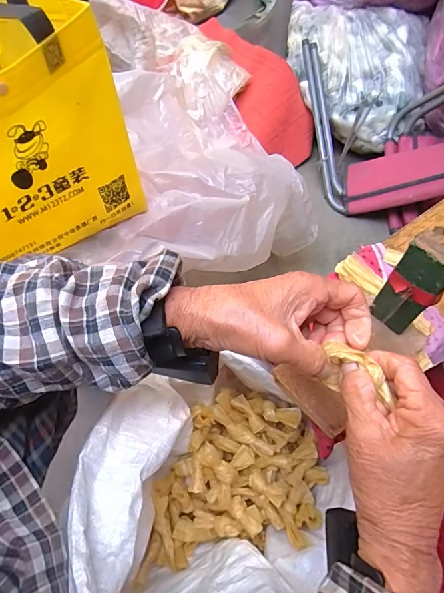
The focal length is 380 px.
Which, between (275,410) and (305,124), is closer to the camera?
(275,410)

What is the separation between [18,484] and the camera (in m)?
0.311

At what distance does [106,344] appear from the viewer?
9.42 inches

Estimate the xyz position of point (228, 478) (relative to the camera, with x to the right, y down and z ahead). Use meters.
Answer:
(0.007, 0.198, 0.417)

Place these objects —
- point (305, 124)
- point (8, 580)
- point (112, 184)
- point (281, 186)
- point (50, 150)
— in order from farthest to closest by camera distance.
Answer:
1. point (305, 124)
2. point (281, 186)
3. point (112, 184)
4. point (50, 150)
5. point (8, 580)

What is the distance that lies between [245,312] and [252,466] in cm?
26.9

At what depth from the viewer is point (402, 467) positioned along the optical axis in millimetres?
221

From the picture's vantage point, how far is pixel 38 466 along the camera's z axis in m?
0.337

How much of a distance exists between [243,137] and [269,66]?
25.5 cm

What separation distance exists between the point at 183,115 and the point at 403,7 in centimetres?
66.4

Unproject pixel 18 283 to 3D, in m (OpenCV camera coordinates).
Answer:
(-0.137, -0.009, 0.252)

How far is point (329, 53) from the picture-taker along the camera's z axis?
0.917 m

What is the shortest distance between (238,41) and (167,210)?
841 mm

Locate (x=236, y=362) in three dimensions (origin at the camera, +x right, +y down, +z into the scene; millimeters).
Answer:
(16, 73, 423)

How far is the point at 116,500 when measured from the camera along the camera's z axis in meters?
0.332

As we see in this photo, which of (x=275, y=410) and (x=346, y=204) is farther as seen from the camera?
(x=346, y=204)

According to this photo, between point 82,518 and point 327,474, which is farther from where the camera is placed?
point 327,474

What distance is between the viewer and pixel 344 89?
912 mm

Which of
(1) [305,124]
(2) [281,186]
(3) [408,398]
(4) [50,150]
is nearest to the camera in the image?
(3) [408,398]

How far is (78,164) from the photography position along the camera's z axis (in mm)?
437

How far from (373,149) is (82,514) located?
98.1 centimetres

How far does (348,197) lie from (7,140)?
0.746 meters

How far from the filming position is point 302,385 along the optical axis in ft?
1.162
